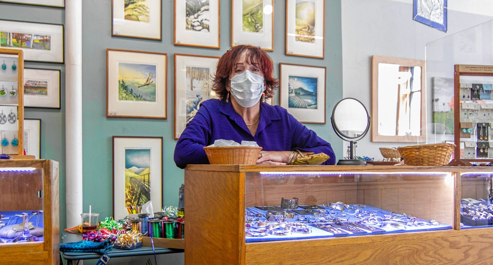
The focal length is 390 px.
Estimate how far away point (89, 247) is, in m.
2.55
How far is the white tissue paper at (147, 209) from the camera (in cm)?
331.4
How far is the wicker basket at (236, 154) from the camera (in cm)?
158.8
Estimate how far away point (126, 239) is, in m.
2.65
